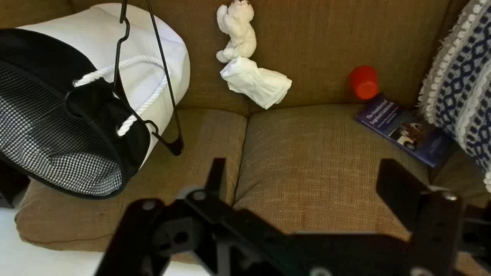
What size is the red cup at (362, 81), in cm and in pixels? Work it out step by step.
Real size ≈ 10.1 cm
Endpoints: (360, 66), (366, 100)
Size in the image = √((366 - 360)² + (100 - 66)²) = 35 px
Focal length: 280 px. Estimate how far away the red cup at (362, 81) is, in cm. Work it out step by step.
Depth = focal length × real size / size in the image = 280 × 10.1 / 35 = 80.8 cm
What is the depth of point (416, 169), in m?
0.71
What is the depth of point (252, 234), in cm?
8.6
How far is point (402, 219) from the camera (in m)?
0.14
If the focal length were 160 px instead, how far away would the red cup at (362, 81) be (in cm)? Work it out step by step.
Depth = focal length × real size / size in the image = 160 × 10.1 / 35 = 46.2 cm
